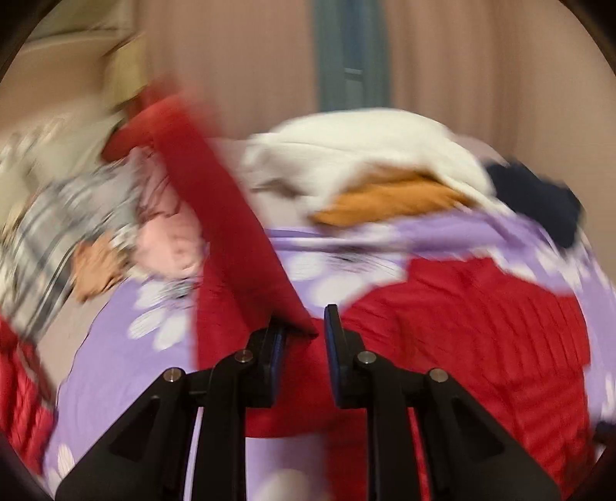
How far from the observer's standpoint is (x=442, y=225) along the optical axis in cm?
40.7

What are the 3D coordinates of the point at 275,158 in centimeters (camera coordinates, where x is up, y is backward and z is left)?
(17.8, -42.4, 6.3)

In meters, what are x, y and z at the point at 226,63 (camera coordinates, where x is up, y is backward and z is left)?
(0.951, -0.857, 0.415)

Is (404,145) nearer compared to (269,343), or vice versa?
(269,343)

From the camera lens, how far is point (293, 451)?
0.19 metres

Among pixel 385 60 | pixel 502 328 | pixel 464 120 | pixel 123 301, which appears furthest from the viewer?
pixel 464 120

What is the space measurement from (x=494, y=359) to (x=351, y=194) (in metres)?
0.36

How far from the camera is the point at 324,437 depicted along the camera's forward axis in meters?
0.20

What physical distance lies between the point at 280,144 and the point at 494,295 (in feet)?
1.53

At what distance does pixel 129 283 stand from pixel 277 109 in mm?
1015

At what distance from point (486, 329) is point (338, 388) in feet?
1.07

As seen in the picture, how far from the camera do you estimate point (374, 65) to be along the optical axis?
2.704 feet

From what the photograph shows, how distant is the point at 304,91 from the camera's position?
0.95 metres

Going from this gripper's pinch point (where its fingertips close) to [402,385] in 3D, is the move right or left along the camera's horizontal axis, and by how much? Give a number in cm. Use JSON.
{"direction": "right", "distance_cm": 3.0}

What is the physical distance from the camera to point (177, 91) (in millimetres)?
934

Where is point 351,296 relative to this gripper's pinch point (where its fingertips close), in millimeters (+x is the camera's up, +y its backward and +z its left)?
(-37, -245, -69)

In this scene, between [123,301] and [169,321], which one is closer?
[169,321]

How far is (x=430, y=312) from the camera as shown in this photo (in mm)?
298

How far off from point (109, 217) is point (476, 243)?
0.98m

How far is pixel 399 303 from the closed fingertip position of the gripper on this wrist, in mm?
226

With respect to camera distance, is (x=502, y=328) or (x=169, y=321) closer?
(x=502, y=328)

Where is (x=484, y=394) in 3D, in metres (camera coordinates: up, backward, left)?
(-0.169, -0.183, -0.210)

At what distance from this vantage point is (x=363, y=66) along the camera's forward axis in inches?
33.02

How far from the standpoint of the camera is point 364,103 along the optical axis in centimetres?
95.8

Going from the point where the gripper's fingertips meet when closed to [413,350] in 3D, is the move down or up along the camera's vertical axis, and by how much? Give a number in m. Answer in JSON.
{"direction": "down", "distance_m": 0.088}

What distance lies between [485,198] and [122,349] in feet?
2.53

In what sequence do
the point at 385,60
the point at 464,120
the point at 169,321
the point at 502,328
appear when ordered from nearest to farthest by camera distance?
the point at 502,328, the point at 169,321, the point at 385,60, the point at 464,120
